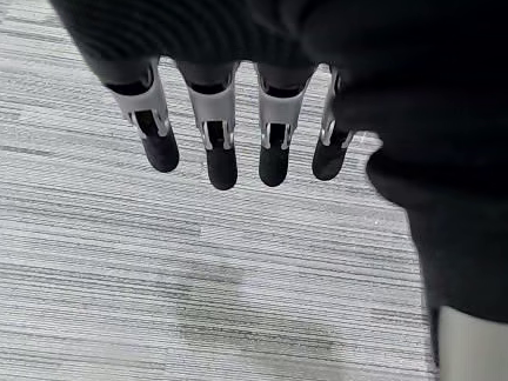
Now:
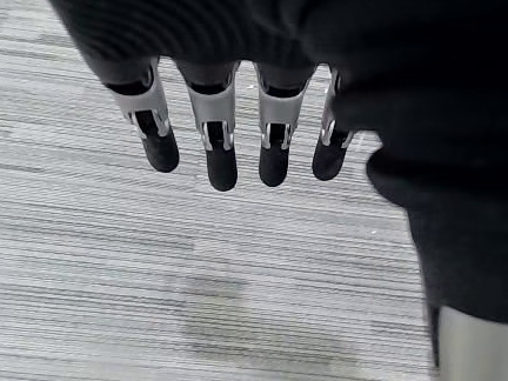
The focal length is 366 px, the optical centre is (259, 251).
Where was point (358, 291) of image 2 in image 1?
[359, 279]
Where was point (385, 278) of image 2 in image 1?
[385, 267]
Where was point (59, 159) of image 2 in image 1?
[68, 143]
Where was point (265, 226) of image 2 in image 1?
[269, 214]
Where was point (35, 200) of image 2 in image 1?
[45, 183]
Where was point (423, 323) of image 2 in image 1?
[422, 312]
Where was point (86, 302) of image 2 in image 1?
[95, 284]
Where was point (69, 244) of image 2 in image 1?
[79, 227]
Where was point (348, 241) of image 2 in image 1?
[351, 231]
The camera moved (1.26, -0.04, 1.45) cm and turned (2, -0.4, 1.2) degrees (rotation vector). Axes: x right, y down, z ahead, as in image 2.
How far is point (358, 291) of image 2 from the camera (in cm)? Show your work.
In image 1: (359, 279)
Lens distortion: small
Without the rotation = (359, 279) rotated by (-2, 0.4, -1.2) degrees = (363, 290)
Parallax in x = 363 - 358 = 5 px, too small to triangulate
Depth by eye ≈ 57.5 cm
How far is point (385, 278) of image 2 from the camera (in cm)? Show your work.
In image 1: (385, 267)
Lens distortion: small
Without the rotation = (385, 267) rotated by (-2, 0.4, -1.2) degrees = (389, 277)
Parallax in x = 389 - 385 = 4 px, too small to triangulate
Depth by eye ≈ 58.7 cm
